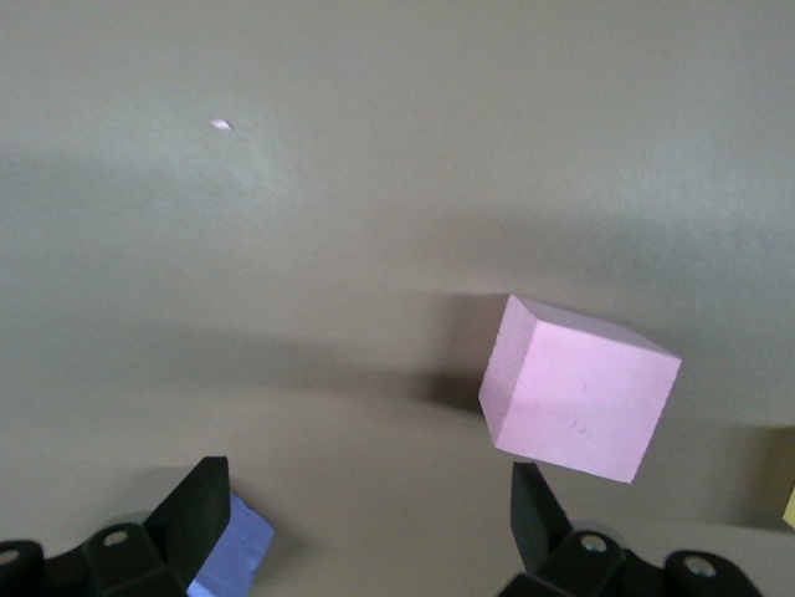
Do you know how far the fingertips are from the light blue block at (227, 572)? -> around 12.7 centimetres
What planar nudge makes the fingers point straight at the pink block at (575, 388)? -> 8.3 centimetres to the right, 2.3 centimetres up
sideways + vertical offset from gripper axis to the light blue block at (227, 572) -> 7.6 centimetres to the left, 7.8 centimetres down
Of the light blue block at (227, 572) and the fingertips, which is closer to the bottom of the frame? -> the light blue block at (227, 572)
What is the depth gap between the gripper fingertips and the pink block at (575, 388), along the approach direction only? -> around 3.9 centimetres
